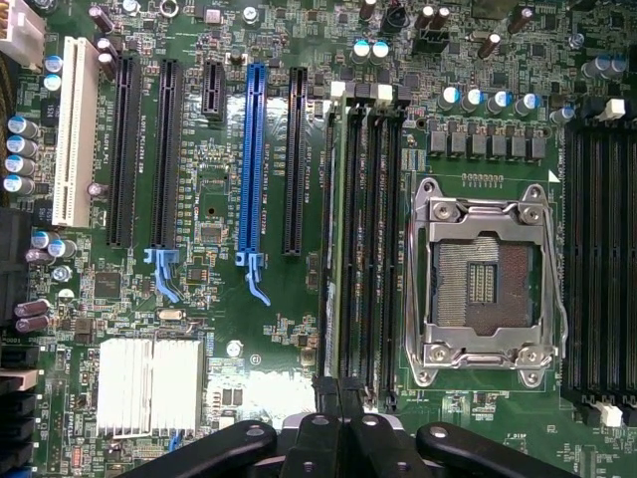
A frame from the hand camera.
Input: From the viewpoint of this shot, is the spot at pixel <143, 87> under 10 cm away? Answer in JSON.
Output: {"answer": false}
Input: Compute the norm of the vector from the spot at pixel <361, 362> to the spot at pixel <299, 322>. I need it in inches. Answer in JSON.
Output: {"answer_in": 1.4}
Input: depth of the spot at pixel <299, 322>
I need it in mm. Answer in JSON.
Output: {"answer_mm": 193}
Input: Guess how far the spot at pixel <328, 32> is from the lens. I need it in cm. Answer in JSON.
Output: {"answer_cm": 20.0}
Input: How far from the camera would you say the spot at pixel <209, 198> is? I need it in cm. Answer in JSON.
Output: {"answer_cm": 19.3}
